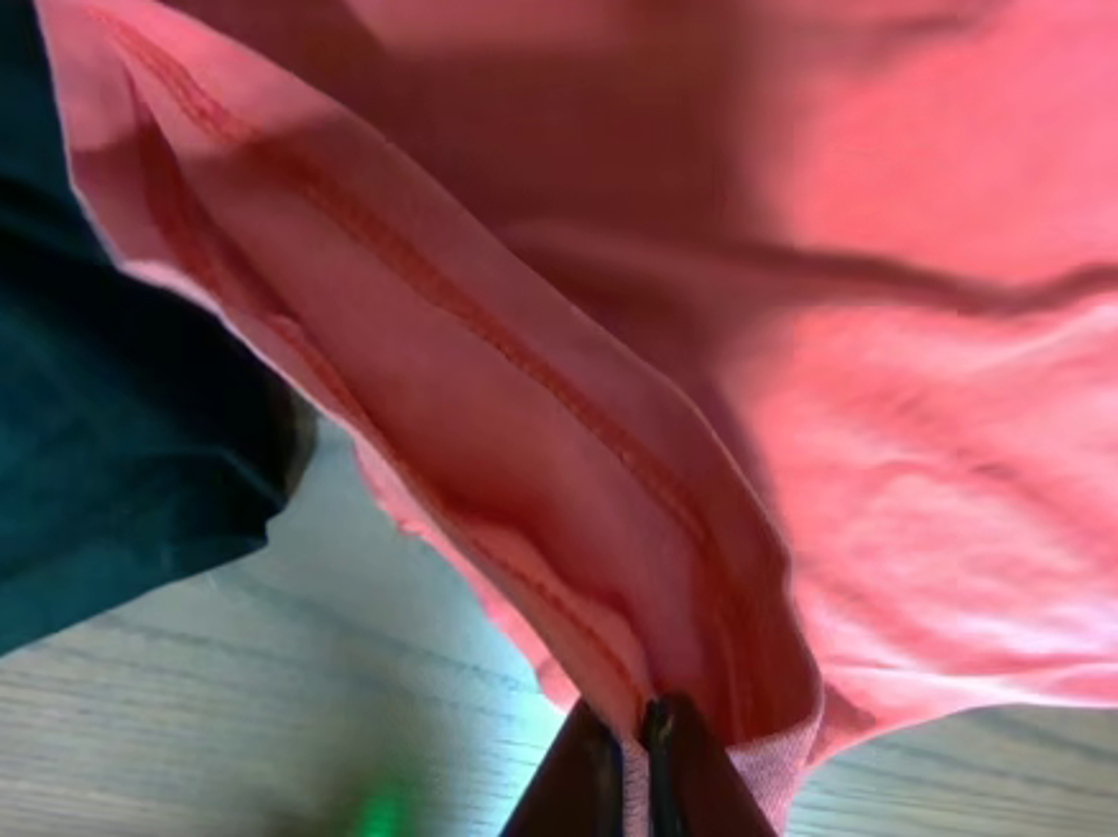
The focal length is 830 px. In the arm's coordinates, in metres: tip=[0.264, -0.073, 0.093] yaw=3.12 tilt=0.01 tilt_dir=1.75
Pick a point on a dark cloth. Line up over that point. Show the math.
Dark cloth: pixel (54, 442)
Where the gripper would land: (631, 417)
Error right in the image ~ -0.135 m
Error up in the image ~ -0.015 m
Image right, in the arm's axes = (cos(yaw), sin(yaw)) = (cos(3.12), sin(3.12)) = (-1.000, 0.022)
Image up, in the arm's axes = (-sin(yaw), cos(yaw)) = (-0.022, -1.000)
Move = error right * image right + error up * image up = -0.135 * (-1.000, 0.022) + (-0.015) * (-0.022, -1.000) = (0.135, 0.012) m
Target = tip + move = (0.264, -0.073) + (0.135, 0.012) = (0.399, -0.061) m
Distance to move = sqrt(0.135**2 + 0.012**2) = 0.136 m
Already lined up (within 0.02 m)? 0.136 >= 0.02, so no
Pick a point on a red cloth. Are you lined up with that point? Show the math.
Red cloth: pixel (922, 274)
Where the gripper would land: (631, 417)
Error right in the image ~ 0.058 m
Error up in the image ~ 0.027 m
Image right, in the arm's axes = (cos(yaw), sin(yaw)) = (cos(3.12), sin(3.12)) = (-1.000, 0.022)
Image up, in the arm's axes = (-sin(yaw), cos(yaw)) = (-0.022, -1.000)
Move = error right * image right + error up * image up = 0.058 * (-1.000, 0.022) + 0.027 * (-0.022, -1.000) = (-0.059, -0.026) m
Target = tip + move = (0.264, -0.073) + (-0.059, -0.026) = (0.205, -0.099) m
Distance to move = sqrt((-0.059)**2 + (-0.026)**2) = 0.064 m
Lined up (within 0.02 m)? 0.064 >= 0.02, so no
